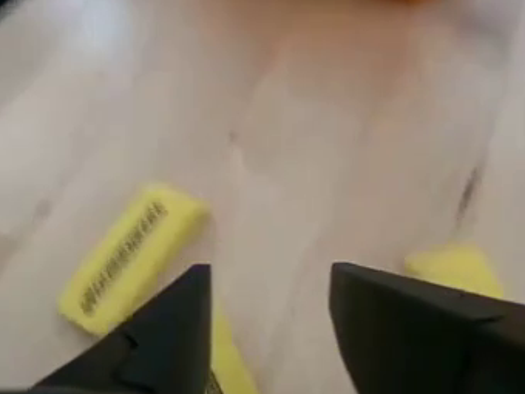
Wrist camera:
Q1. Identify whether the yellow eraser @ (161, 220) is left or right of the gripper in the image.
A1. Going by the photo, left.

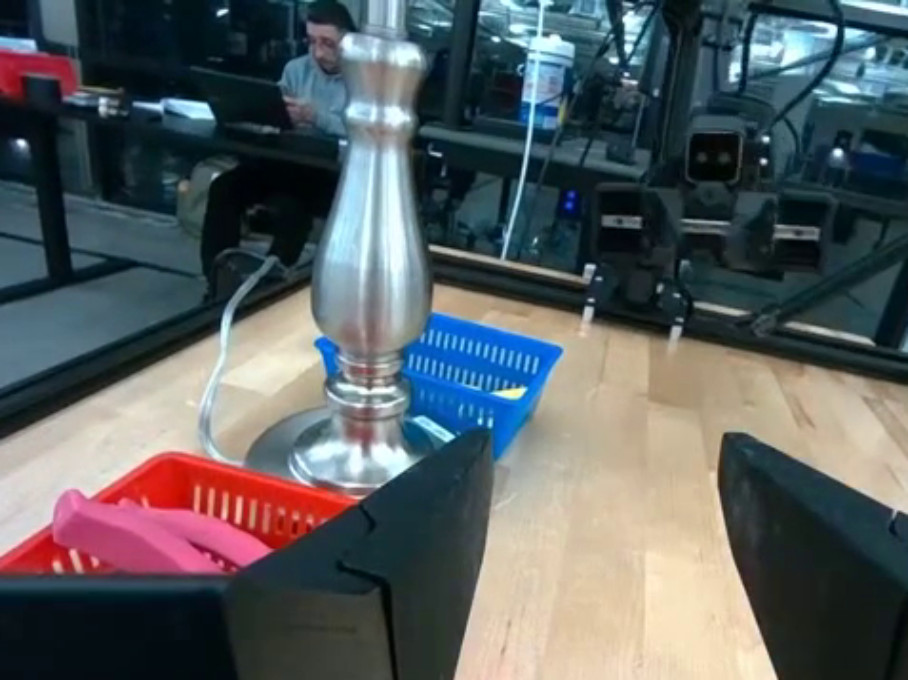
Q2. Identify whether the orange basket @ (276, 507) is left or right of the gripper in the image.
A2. Going by the photo, left.

